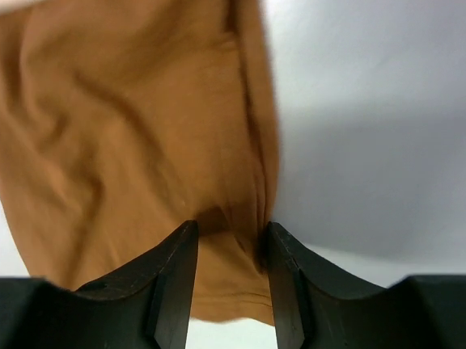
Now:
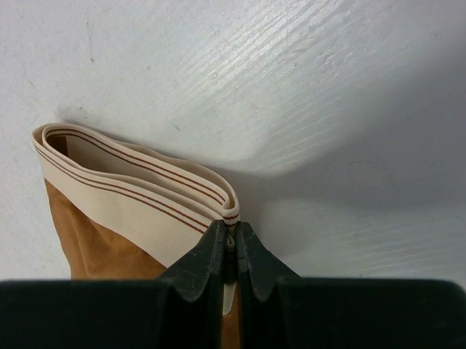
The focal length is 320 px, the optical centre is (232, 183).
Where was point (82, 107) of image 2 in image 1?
out of view
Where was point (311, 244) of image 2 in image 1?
[393, 182]
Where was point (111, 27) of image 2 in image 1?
out of view
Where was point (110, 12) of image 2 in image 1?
out of view
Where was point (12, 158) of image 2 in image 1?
out of view
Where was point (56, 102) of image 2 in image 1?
out of view
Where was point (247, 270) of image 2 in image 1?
on the gripper
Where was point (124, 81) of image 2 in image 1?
out of view
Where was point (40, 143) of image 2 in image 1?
out of view
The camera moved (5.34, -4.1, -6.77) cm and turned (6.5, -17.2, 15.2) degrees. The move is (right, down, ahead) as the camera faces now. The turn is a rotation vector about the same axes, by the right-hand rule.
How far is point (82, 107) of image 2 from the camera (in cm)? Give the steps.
Match in image 1: out of view, so can't triangulate
Estimated depth ≈ 19.0 cm
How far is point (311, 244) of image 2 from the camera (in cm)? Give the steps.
Match in image 1: (393, 182)
Lens distortion: small
With the camera's turn undone = (393, 182) rotated by (-6.5, 17.2, -15.2) degrees = (536, 155)
Disparity in x = 536 − 311 = 225 px
Pixels from centre = 536 − 232 = 304 px
Depth = (focal length × move right − pixels from centre × move ahead) ÷ disparity = (320 × 5.34 − 304 × (-6.77)) ÷ 225 = (1708.8 − (-2058.08)) ÷ 225 = 3766.88 ÷ 225 = 16.7 cm
